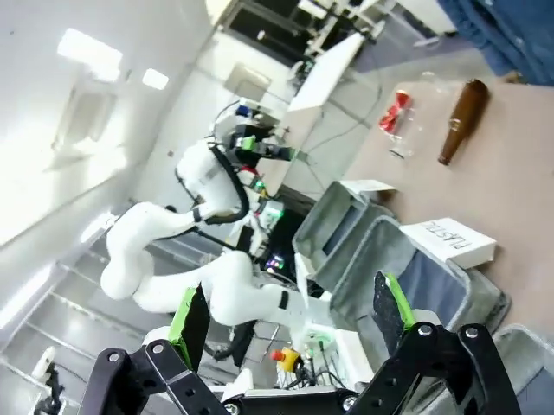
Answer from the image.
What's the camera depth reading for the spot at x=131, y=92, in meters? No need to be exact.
3.6 meters
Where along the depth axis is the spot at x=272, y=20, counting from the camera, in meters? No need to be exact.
5.1 meters
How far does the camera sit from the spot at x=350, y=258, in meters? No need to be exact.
0.7 meters
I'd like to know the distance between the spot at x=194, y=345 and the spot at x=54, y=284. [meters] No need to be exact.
4.3 meters
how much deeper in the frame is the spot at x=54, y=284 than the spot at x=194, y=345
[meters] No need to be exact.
3.1 meters
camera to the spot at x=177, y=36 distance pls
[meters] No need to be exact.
4.0 meters
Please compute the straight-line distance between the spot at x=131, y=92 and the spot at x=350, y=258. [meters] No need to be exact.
3.9 meters
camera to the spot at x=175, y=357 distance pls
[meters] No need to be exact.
0.1 meters
